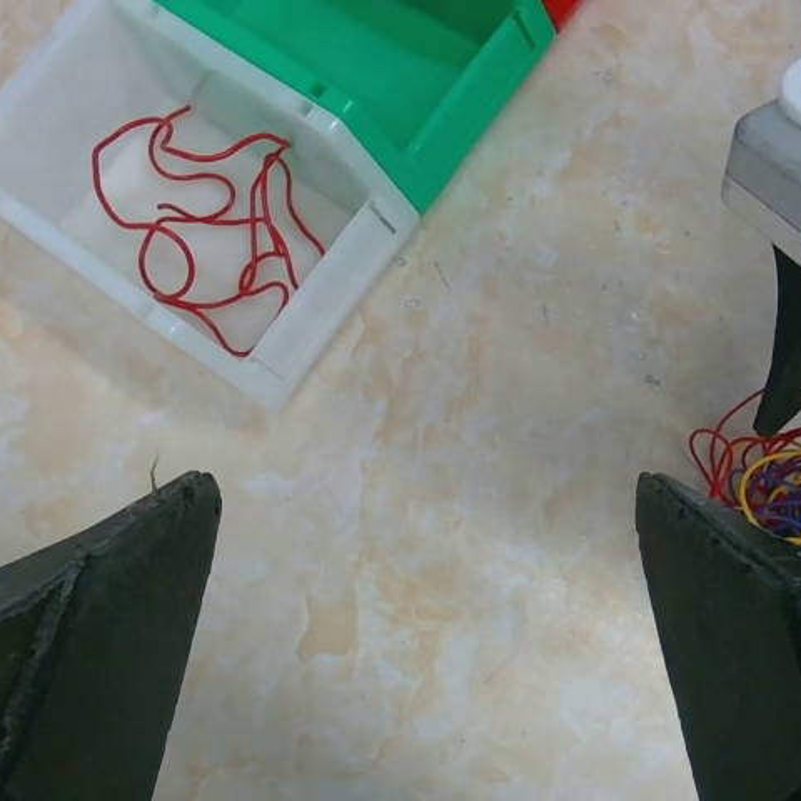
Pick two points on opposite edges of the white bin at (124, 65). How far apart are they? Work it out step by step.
Physical size ≈ 18.6 cm
Edges: (25, 62), (354, 304)
Apparent size = sqrt((354 - 25)^2 + (304 - 62)^2) = 408 px
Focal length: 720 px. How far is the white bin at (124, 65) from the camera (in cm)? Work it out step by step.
Depth = focal length * physical size / apparent size = 720 * 18.6 / 408 = 32.8 cm
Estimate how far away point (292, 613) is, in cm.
35.2
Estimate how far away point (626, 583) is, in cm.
34.7
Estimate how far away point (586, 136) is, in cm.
38.9
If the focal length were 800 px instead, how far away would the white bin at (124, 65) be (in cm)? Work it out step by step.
Depth = focal length * physical size / apparent size = 800 * 18.6 / 408 = 36.5 cm
